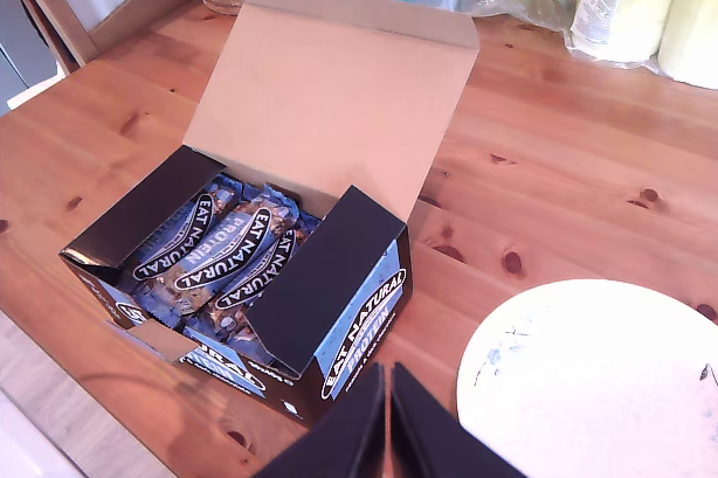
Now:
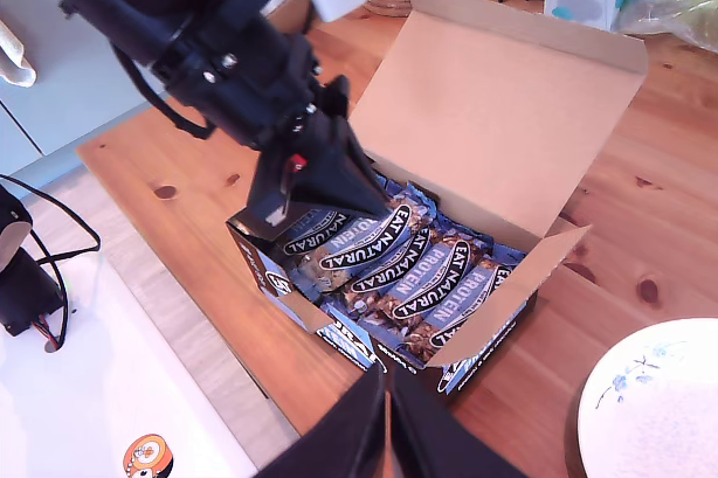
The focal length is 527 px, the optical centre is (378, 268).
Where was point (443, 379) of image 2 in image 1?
[326, 384]
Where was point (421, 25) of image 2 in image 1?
[254, 17]
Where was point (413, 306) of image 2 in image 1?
hidden
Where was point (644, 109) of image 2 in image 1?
[493, 88]
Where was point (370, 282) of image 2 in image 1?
[235, 295]
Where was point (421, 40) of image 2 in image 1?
[257, 33]
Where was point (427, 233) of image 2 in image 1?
[292, 234]
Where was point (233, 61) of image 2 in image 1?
moved
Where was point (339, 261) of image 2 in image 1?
[197, 278]
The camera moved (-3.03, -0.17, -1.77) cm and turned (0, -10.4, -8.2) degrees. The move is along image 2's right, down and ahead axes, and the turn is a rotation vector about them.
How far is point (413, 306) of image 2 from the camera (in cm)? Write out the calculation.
Match in image 1: hidden, so can't triangulate
Depth ~ 41.3 cm
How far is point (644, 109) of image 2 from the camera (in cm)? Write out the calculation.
Match in image 1: (493, 88)
Lens distortion: small
Without the rotation = (493, 88) rotated by (0, 10.4, 8.2) degrees = (625, 103)
Disparity in x = 625 - 644 = -19 px
Pixels from centre = 625 - 378 = 247 px
Depth = (focal length * move right - pixels from centre * move ahead) / disparity = (527 * (-3.03) - 247 * (-1.77)) / (-19) = (-1596.81 - (-437.19)) / (-19) = -1159.62 / (-19) = 61.0 cm
